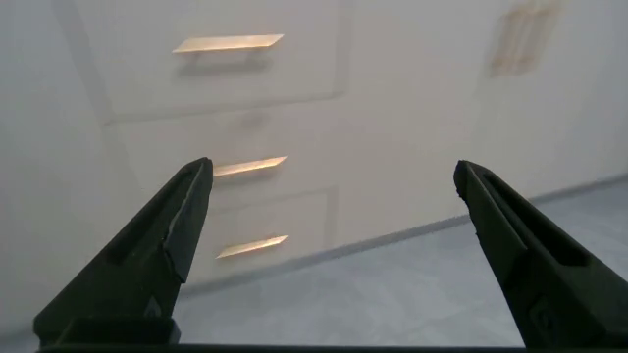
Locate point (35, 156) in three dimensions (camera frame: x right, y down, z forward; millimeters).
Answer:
(-430, -30, 493)

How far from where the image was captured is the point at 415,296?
840mm

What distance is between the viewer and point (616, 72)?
2.942 ft

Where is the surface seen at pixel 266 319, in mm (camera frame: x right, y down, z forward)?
(-112, 352, 780)

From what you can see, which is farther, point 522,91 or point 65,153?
point 522,91

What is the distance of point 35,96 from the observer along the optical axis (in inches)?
17.72

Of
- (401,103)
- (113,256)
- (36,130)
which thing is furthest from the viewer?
(401,103)

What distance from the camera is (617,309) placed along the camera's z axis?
0.07 m

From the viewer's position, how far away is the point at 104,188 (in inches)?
21.98

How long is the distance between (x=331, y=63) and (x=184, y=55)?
24.7cm

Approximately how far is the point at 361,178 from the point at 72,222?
0.59m

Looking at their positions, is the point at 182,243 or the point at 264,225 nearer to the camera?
the point at 182,243

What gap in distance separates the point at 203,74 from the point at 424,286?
2.468 feet

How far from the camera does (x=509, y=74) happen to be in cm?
75.4

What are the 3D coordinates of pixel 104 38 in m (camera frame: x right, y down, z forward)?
(-0.288, -0.190, 0.440)

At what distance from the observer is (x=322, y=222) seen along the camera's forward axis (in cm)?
80.2

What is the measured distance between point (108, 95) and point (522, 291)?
55.9cm

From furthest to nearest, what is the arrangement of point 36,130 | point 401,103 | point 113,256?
point 401,103
point 36,130
point 113,256

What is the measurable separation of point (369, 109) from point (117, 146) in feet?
1.55

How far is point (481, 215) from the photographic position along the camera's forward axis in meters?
0.11

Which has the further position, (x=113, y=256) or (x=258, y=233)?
(x=258, y=233)

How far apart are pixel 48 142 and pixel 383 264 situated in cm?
80.5

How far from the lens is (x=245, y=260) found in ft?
2.60
